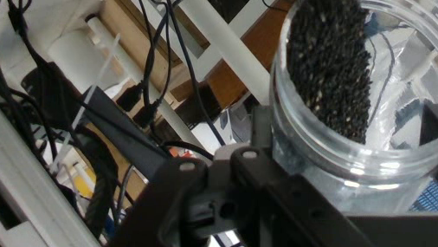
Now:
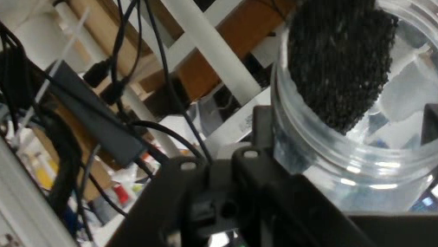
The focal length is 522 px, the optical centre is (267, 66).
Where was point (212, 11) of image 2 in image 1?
[237, 22]
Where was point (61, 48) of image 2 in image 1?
[95, 62]
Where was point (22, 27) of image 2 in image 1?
[57, 42]
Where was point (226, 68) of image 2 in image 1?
[254, 80]
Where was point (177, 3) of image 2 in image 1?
[204, 18]
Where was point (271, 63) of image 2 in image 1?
hidden
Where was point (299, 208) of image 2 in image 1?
on the gripper
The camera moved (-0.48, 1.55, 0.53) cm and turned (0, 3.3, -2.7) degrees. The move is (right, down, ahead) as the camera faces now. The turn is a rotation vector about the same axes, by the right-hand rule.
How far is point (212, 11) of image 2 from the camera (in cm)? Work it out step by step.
Match in image 1: (237, 22)
Lens distortion: small
With the camera's turn undone = (237, 22) rotated by (0, -3.3, 2.7) degrees = (209, 20)
Disparity in y = 20 − 11 = 9 px, too small to triangulate
Depth by eye ≈ 130.7 cm
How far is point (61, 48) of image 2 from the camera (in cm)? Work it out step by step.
Match in image 1: (95, 62)
Lens distortion: small
With the camera's turn undone = (95, 62) rotated by (0, -3.3, 2.7) degrees = (61, 53)
Disparity in y = 53 − 48 = 5 px, too small to triangulate
Depth by eye ≈ 162.8 cm
